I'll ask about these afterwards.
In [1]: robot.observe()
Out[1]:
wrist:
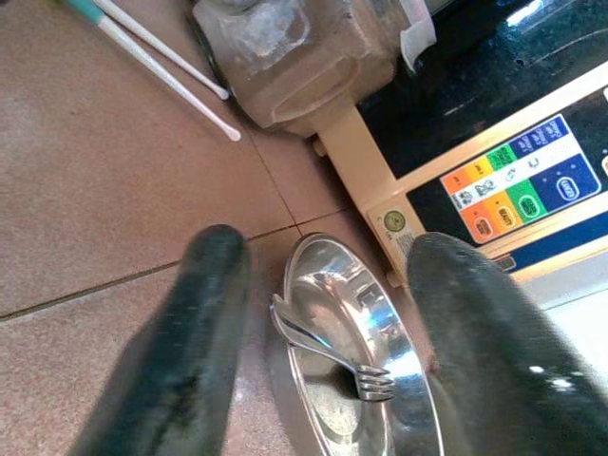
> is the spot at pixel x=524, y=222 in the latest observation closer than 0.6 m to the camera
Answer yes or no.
Yes
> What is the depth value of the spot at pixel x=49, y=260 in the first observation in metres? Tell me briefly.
Estimated at 0.126 m.
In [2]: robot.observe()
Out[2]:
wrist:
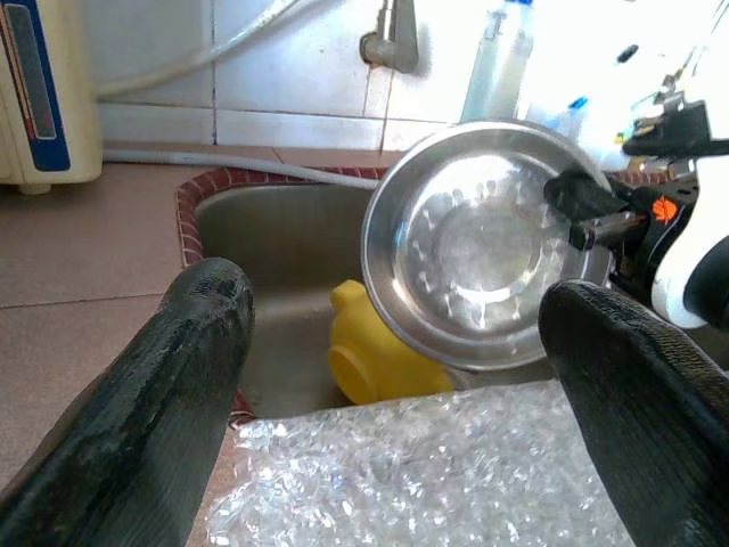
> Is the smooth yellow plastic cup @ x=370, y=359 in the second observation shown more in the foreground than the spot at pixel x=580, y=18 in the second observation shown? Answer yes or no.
Yes
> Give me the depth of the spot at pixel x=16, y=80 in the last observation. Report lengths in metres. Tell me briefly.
It's roughly 0.253 m from the lens.
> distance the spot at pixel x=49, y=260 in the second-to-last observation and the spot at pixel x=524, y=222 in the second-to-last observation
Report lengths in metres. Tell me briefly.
Straight line: 0.329 m.
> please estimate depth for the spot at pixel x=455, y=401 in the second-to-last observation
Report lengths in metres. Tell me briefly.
Roughly 0.074 m.
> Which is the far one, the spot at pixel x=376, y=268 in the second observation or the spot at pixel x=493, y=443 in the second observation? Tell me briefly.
The spot at pixel x=376, y=268 in the second observation is the more distant one.
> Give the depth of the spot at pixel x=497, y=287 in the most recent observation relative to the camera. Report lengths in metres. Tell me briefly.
Roughly 0.276 m.
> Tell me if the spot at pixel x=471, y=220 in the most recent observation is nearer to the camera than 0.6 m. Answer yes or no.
Yes
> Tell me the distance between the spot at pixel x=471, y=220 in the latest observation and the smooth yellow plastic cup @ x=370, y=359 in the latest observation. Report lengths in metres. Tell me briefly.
It's about 0.143 m.
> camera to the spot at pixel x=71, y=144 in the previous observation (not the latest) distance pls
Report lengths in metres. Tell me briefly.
Roughly 0.153 m from the viewpoint.
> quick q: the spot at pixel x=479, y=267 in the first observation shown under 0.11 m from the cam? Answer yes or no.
Yes
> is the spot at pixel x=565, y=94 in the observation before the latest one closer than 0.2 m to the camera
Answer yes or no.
No
